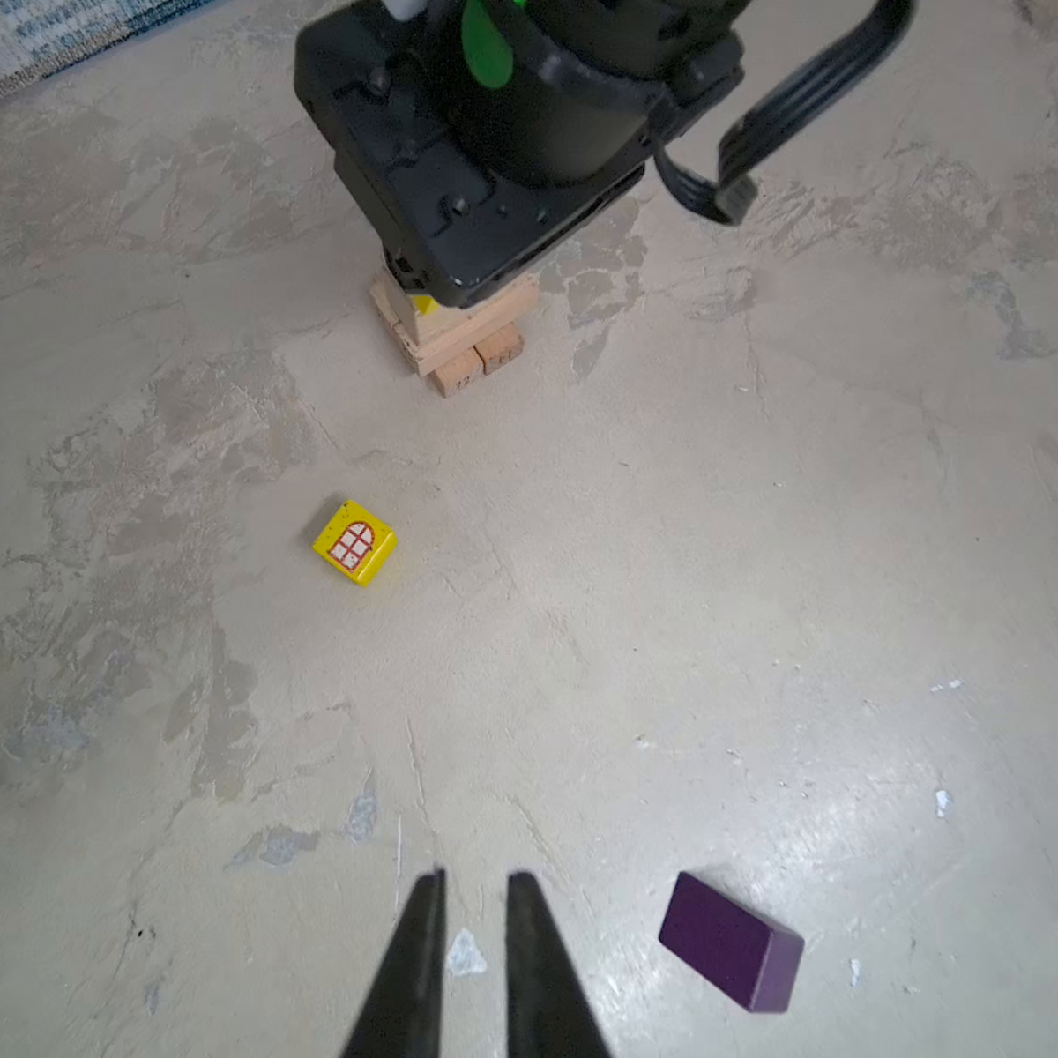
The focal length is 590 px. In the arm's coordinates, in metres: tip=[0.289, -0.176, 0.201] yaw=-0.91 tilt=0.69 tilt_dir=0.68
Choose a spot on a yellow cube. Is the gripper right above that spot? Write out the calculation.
Yellow cube: at (356, 541)
Spot straight below the gripper: (481, 722)
Error right in the picture ≈ -0.059 m
Error up in the picture ≈ 0.079 m
Picture right, in the arm's axes = (cos(yaw), sin(yaw)) = (cos(-0.91), sin(-0.91)) = (0.614, -0.790)
Picture up, in the arm's axes = (-sin(yaw), cos(yaw)) = (0.790, 0.614)
Move = error right × picture right + error up × picture up = -0.059 × (0.614, -0.790) + 0.079 × (0.790, 0.614) = (0.026, 0.095) m
Goal = tip + move = (0.289, -0.176) + (0.026, 0.095) = (0.315, -0.081) m
Distance to move = √(0.026² + 0.095²) = 0.098 m
Lined up (within 0.02 m)? 0.098 ≥ 0.02, so no
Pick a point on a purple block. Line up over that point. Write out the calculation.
Purple block: at (738, 949)
Spot straight below the gripper: (481, 722)
Error right in the picture ≈ 0.103 m
Error up in the picture ≈ -0.080 m
Picture right, in the arm's axes = (cos(yaw), sin(yaw)) = (cos(-0.91), sin(-0.91)) = (0.614, -0.790)
Picture up, in the arm's axes = (-sin(yaw), cos(yaw)) = (0.790, 0.614)
Move = error right × picture right + error up × picture up = 0.103 × (0.614, -0.790) + (-0.080) × (0.790, 0.614) = (0.000, -0.130) m
Goal = tip + move = (0.289, -0.176) + (0.000, -0.130) = (0.289, -0.306) m
Distance to move = √(0.000² + (-0.130)²) = 0.130 m
Lined up already (within 0.02 m)? 0.130 ≥ 0.02, so no
